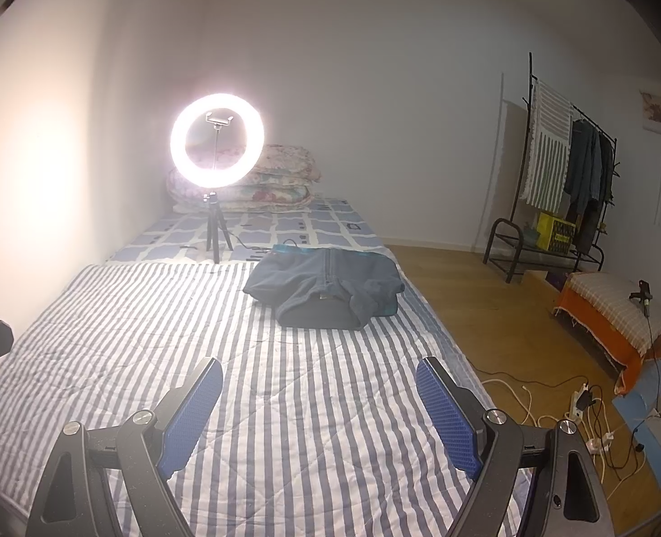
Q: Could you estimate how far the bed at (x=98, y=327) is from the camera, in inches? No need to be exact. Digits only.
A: 16
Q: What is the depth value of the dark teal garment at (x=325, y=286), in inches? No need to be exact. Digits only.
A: 20
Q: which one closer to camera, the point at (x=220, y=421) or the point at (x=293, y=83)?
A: point at (x=220, y=421)
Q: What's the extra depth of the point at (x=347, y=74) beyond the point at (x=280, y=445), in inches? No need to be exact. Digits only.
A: 52
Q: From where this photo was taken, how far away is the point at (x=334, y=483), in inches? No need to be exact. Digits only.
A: 9
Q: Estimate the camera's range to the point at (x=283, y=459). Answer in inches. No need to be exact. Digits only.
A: 10
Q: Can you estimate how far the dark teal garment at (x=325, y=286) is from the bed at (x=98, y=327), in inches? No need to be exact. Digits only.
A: 18
